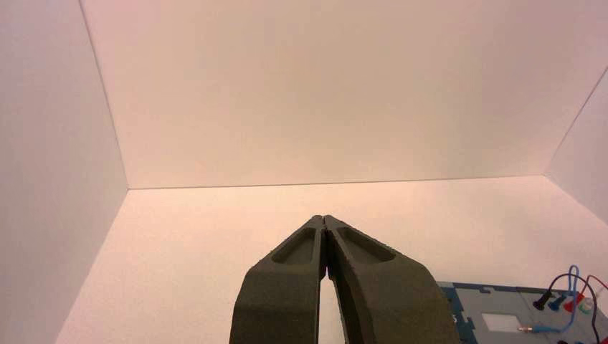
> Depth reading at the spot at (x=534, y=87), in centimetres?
71.0 centimetres
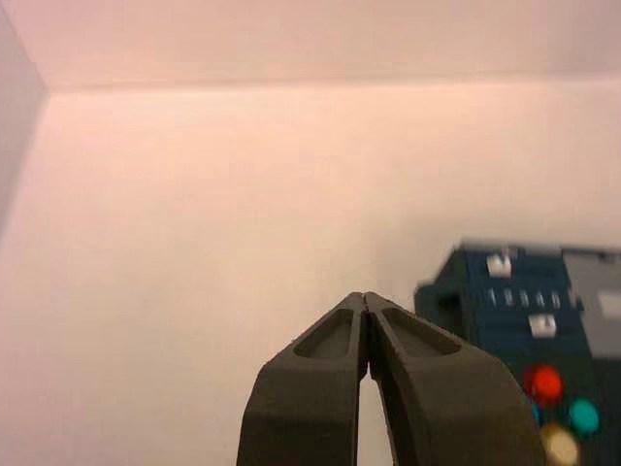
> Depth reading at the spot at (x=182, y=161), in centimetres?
54.8 centimetres
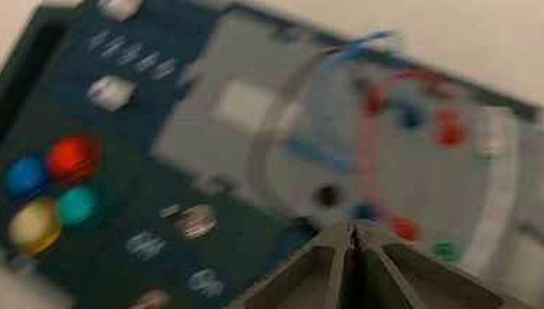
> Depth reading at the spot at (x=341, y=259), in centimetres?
11.3 centimetres
